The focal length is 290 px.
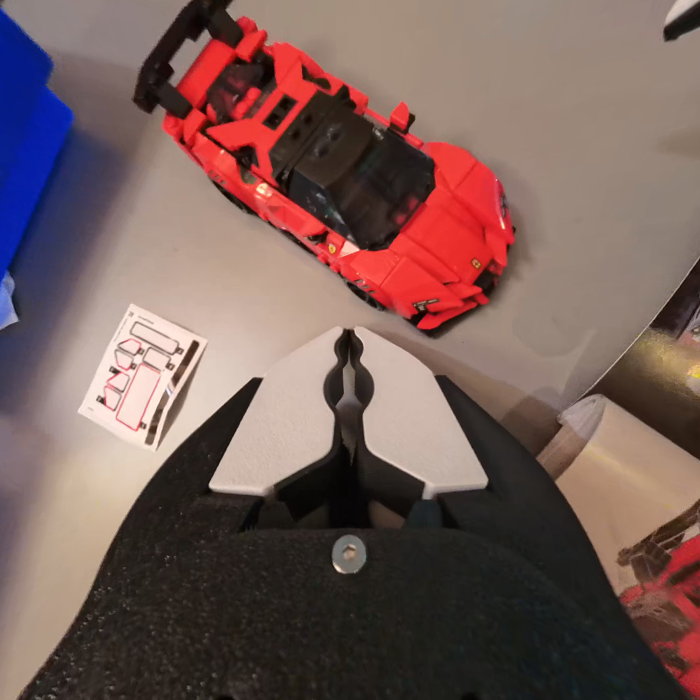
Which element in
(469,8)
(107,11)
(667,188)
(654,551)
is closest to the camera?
(654,551)

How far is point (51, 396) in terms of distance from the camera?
0.17 metres

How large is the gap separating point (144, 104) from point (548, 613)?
0.21 m

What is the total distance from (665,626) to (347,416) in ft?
0.44

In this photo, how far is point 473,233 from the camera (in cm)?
11.9

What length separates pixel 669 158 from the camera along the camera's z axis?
134 mm

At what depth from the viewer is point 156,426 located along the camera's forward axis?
15.3cm

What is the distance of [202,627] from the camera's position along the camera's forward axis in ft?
0.14

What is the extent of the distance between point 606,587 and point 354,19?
0.26 m

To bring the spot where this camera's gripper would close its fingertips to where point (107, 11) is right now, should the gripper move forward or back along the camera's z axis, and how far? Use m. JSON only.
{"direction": "forward", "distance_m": 0.045}

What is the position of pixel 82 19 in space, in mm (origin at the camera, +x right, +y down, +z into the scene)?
(-174, -215, 191)

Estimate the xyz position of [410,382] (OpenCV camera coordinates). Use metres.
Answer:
(0.019, 0.010, 0.093)

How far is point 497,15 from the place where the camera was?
153 mm

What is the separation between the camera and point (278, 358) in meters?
0.15

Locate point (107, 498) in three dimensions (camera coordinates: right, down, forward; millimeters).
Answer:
(-128, 78, 155)

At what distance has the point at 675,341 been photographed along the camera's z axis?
0.11 meters

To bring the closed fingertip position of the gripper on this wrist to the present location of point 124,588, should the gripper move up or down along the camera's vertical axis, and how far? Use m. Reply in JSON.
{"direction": "down", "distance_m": 0.049}

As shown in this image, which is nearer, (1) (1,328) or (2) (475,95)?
(2) (475,95)

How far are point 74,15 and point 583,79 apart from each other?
31.1 centimetres

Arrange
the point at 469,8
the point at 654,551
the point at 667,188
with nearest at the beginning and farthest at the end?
the point at 654,551
the point at 667,188
the point at 469,8

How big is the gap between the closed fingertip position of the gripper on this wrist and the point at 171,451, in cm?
11.2

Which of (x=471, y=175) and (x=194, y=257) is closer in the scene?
(x=471, y=175)

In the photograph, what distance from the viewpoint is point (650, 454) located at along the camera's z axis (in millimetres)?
100

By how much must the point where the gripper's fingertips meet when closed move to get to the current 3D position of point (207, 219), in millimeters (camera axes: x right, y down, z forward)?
(-79, -65, 20)

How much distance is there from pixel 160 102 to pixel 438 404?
172 mm

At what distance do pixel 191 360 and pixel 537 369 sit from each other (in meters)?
0.17
